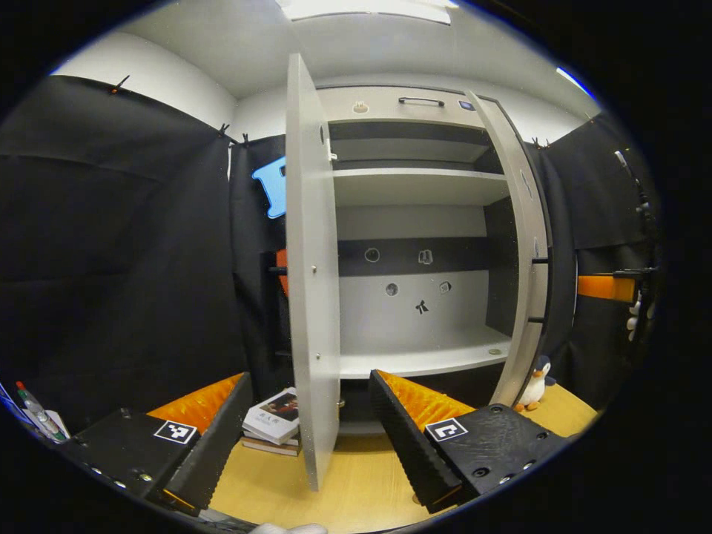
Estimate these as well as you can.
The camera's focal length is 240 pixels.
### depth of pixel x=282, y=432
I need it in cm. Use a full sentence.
Relative to the camera, pixel x=282, y=432 sits at a depth of 46.7 cm.

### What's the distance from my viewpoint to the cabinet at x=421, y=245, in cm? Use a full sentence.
The camera is separated from the cabinet at x=421, y=245 by 68.6 cm.

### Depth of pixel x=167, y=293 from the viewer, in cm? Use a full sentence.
Pixel x=167, y=293 lies at roughly 60.2 cm from the camera.

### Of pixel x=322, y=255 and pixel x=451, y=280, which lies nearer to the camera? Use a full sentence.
Of pixel x=451, y=280 and pixel x=322, y=255, the one nearer the lens is pixel x=322, y=255.

